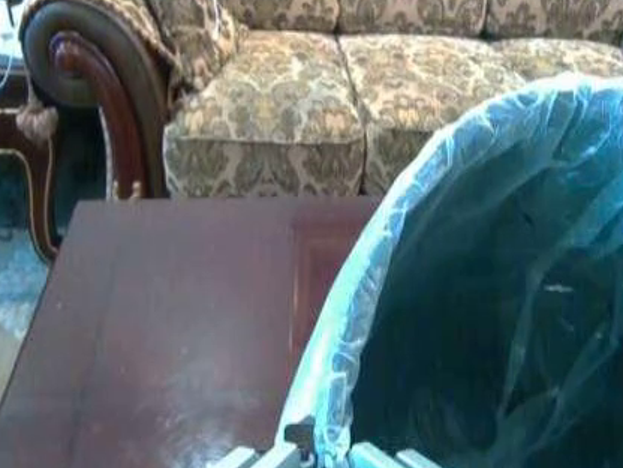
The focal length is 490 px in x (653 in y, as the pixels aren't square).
> ok so pixel [122, 428] and pixel [346, 456], which one is further away from the camera in this shot
(1) pixel [122, 428]
(2) pixel [346, 456]
1
> ok so pixel [505, 180] and pixel [541, 342], which one is further away from the camera in this shot
(1) pixel [505, 180]
(2) pixel [541, 342]
2
> ok so pixel [223, 59] and pixel [614, 329], which one is further away from the camera in this shot
(1) pixel [614, 329]
(2) pixel [223, 59]
2
> Report the depth value at pixel [125, 41].
(1) 1151 mm
(2) 1864 mm
1
> Distance from pixel [541, 342] to pixel [122, 428]?
(1) 710 mm
(2) 449 mm
(3) 179 mm
(4) 284 mm
2
> distance pixel [614, 329] and pixel [125, 41]
(1) 792 mm
(2) 1134 mm
2
